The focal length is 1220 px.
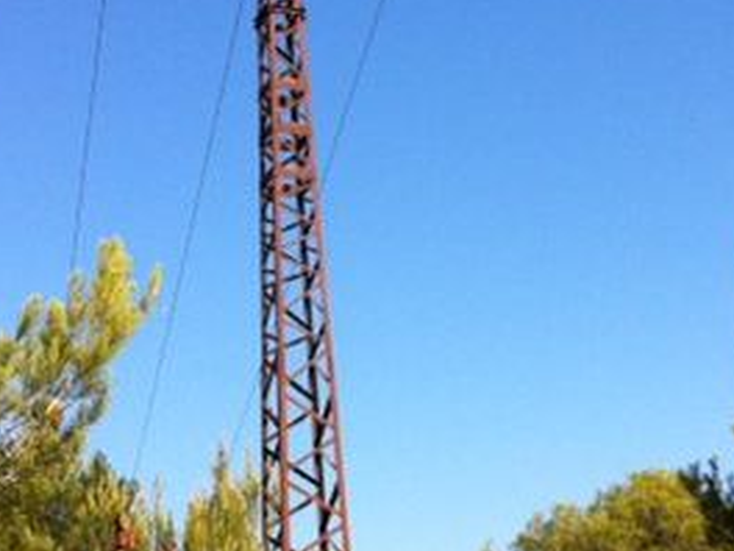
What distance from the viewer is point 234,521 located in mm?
12017

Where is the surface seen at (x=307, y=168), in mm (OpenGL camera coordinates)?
(-850, 1550, -17569)

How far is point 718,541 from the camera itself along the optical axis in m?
11.6

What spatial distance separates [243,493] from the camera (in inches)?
478

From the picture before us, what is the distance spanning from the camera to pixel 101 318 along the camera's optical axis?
9444 millimetres

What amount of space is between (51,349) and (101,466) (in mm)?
1644

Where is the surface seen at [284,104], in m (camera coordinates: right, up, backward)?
(-1.19, 2.50, -17.75)

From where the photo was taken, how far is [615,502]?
3026 centimetres

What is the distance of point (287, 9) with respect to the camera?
1821 centimetres

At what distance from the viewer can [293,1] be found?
59.6 ft

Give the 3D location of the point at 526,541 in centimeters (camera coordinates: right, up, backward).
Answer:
(405, -664, -3115)

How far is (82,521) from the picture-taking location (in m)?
10.2

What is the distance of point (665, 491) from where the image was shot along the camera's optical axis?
2950cm
